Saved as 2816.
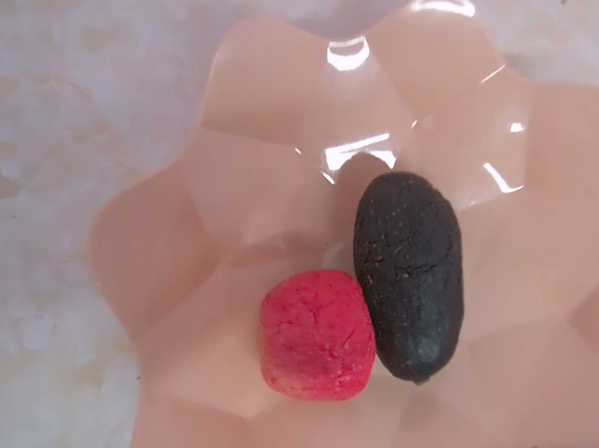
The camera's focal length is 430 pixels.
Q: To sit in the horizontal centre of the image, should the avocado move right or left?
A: left
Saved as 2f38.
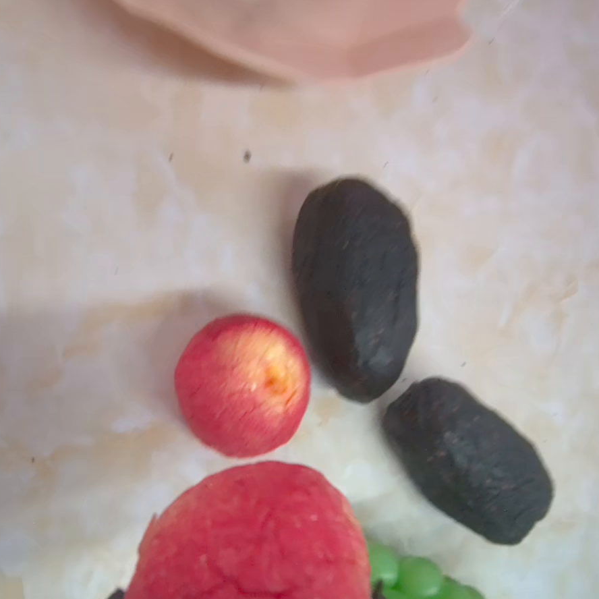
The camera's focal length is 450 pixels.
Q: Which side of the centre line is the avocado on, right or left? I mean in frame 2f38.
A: right
